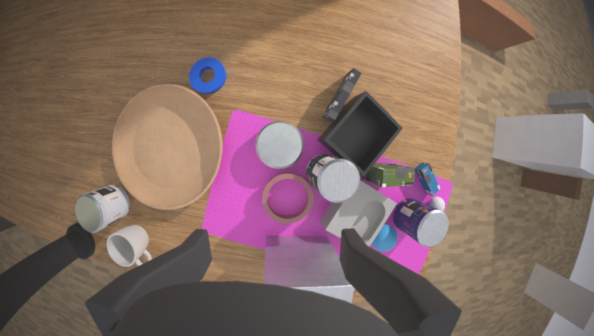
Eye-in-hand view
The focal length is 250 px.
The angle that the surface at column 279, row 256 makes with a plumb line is 0°.
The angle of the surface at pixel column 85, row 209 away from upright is 90°.
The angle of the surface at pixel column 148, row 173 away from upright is 90°.
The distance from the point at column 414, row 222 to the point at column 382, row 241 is 7.4 centimetres.
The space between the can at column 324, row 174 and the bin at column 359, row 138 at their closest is 0.4 centimetres.
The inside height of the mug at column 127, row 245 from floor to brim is 6.7 centimetres.
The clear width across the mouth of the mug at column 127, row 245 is 6.5 centimetres.
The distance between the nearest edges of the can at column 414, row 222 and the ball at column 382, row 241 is 1.1 centimetres.
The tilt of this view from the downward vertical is 8°.
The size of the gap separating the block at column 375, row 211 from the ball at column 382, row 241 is 0.5 centimetres.
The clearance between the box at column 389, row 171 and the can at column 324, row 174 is 4.7 centimetres.
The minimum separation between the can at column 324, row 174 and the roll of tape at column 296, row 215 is 0.4 centimetres.
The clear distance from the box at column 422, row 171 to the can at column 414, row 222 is 2.7 centimetres.
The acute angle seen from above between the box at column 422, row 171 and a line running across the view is 57°.
